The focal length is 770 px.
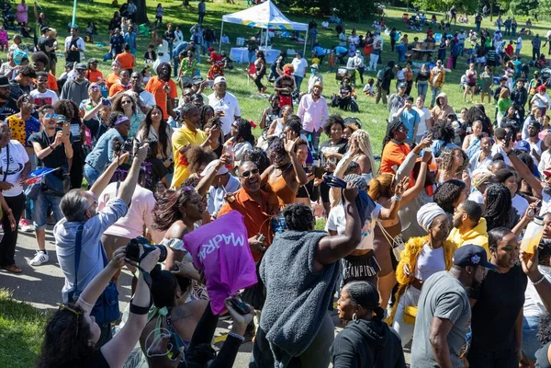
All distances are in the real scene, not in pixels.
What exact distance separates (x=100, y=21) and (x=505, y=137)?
30159 millimetres

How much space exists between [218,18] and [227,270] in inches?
1510

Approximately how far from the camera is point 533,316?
5996 mm

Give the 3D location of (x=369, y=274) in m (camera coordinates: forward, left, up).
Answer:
(6.73, -0.82, -0.79)

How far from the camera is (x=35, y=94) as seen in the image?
38.9ft

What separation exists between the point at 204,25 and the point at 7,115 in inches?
1164

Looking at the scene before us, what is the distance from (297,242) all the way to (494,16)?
227ft

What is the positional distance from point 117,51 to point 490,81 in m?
12.8

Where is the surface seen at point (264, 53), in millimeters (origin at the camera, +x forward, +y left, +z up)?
(29094, 397, 4883)

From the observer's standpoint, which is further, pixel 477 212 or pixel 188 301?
pixel 477 212

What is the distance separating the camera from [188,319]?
4730mm

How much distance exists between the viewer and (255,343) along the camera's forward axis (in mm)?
5453

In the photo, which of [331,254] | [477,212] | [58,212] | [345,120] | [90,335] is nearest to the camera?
[90,335]

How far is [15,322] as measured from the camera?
7035 millimetres

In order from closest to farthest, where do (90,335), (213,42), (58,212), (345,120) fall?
(90,335)
(58,212)
(345,120)
(213,42)

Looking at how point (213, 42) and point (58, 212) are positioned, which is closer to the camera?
point (58, 212)

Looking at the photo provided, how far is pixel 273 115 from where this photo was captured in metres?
13.9

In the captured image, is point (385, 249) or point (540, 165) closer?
point (385, 249)

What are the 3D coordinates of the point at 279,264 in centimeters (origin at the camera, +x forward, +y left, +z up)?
(519, -3, -54)

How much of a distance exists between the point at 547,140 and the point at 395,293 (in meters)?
5.38

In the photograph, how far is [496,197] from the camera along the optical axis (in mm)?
7312

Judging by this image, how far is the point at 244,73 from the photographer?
90.1 feet

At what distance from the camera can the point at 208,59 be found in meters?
29.7
